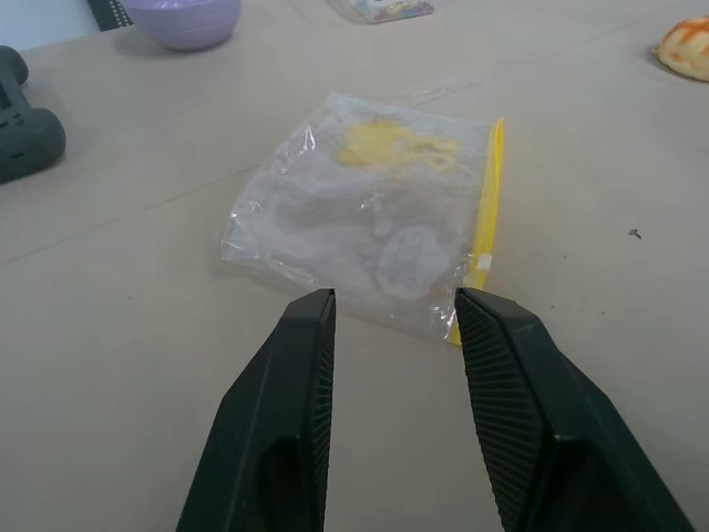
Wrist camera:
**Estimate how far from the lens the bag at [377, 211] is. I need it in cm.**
26.7 cm.

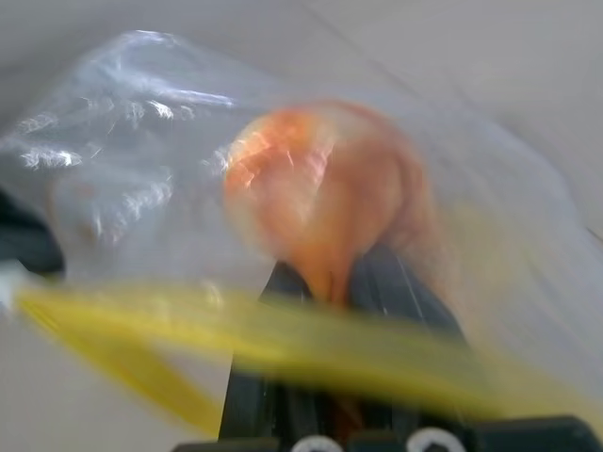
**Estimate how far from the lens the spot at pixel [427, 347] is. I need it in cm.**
7.3 cm.

